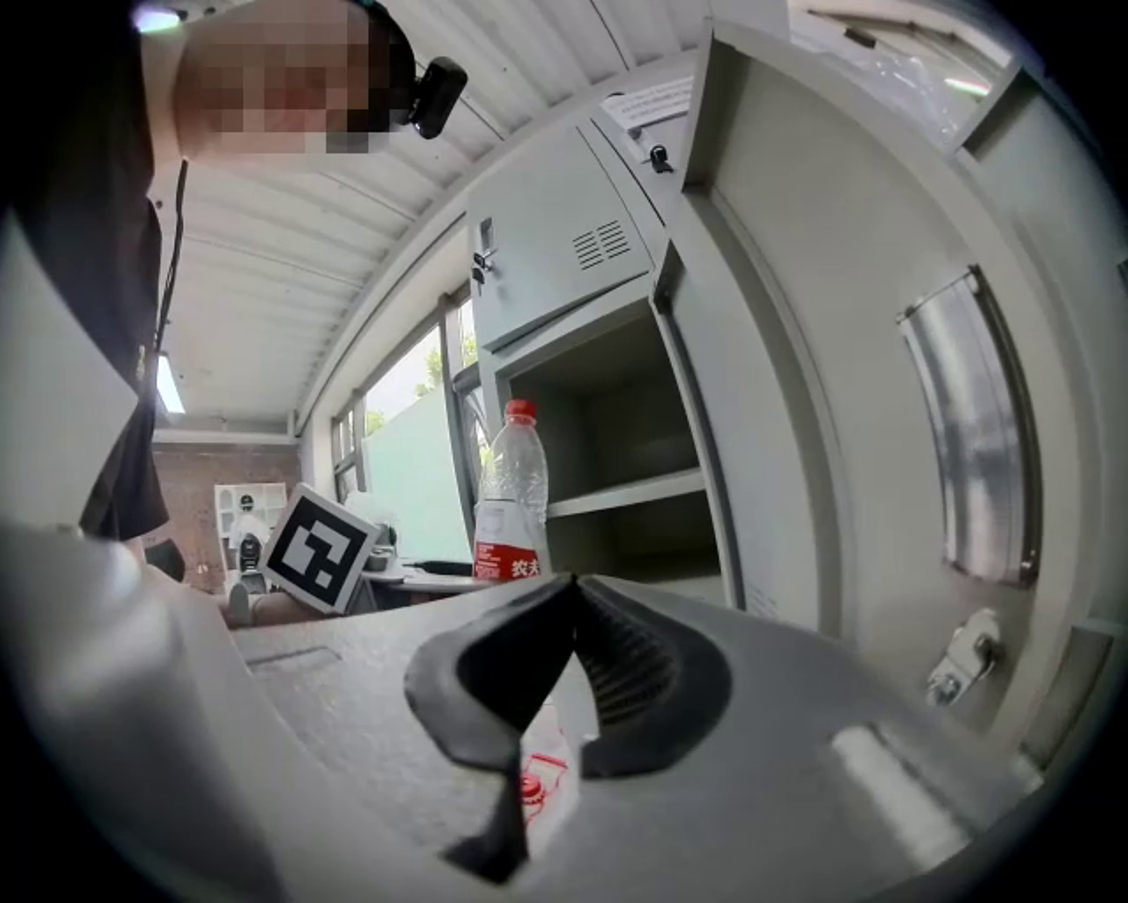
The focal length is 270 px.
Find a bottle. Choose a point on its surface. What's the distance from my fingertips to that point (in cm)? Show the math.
Where the fingertips would meet: at (551, 570), depth ~ 10.7 cm
Bottle: at (512, 551), depth ~ 20.5 cm
Ahead = object depth - fingertip depth = 20.5 - 10.7 = 9.8 cm
Right of the fingertips ~ -3.9 cm
Down from the fingertips ~ 3.3 cm
Distance = sqrt(ahead**2 + right**2 + down**2) = sqrt(9.8**2 + (-3.9)**2 + 3.3**2) = 11.1 cm
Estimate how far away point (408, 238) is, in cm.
123.7
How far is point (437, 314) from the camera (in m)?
1.570
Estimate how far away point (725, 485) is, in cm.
23.7
